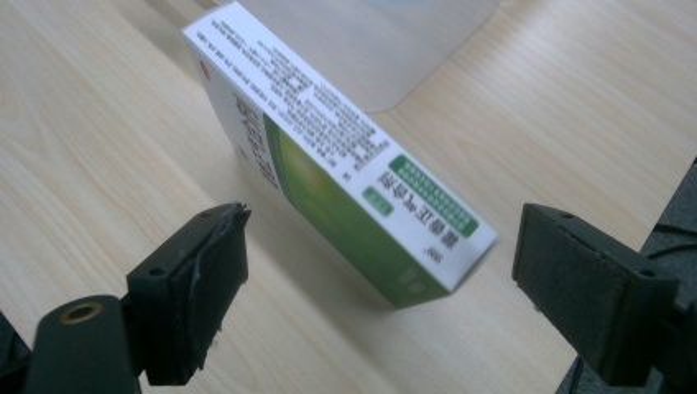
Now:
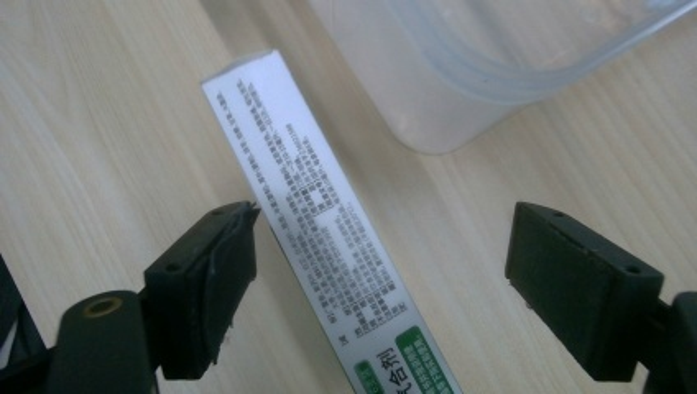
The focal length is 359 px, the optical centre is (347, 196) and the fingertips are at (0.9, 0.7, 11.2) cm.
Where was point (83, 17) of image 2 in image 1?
[48, 74]
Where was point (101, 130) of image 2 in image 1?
[79, 159]
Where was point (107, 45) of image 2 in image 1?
[74, 91]
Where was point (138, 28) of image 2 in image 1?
[101, 74]
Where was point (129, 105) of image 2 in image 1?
[103, 134]
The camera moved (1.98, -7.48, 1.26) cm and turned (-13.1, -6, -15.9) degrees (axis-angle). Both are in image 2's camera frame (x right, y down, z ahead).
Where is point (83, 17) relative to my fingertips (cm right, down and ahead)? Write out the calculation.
Same point in image 1: (48, 74)
Lens distortion: small
Without the rotation = (48, 74) rotated by (13.1, 6, 15.9) degrees = (129, -93)
Disparity in y = -93 - 17 = -110 px
Pixels from centre = -93 - 196 = -289 px
Depth = (focal length * move down - pixels from centre * move ahead) / disparity = (359 * (-7.48) - (-289) * 1.26) / (-110) = (-2685.32 - (-364.14)) / (-110) = -2321.18 / (-110) = 21.1 cm
Right of the camera ~ -15.7 cm
Down from the camera ~ -10.6 cm
Offset = (right, down, depth) - fingertips = (-15.7, -10.6, 21.1) - (0.9, 0.7, 11.2) = (-16.6, -11.3, 9.9) cm
Between the fingers? no
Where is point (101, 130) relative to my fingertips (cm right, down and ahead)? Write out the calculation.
Same point in image 1: (79, 159)
Lens distortion: small
Without the rotation = (79, 159) rotated by (13.1, 6, 15.9) degrees = (148, 10)
Disparity in y = 10 - 130 = -120 px
Pixels from centre = 10 - 196 = -186 px
Depth = (focal length * move down - pixels from centre * move ahead) / disparity = (359 * (-7.48) - (-186) * 1.26) / (-120) = (-2685.32 - (-234.36)) / (-120) = -2450.96 / (-120) = 20.4 cm
Right of the camera ~ -14.2 cm
Down from the camera ~ -3.8 cm
Offset = (right, down, depth) - fingertips = (-14.2, -3.8, 20.4) - (0.9, 0.7, 11.2) = (-15.1, -4.5, 9.2) cm
Between the fingers? no
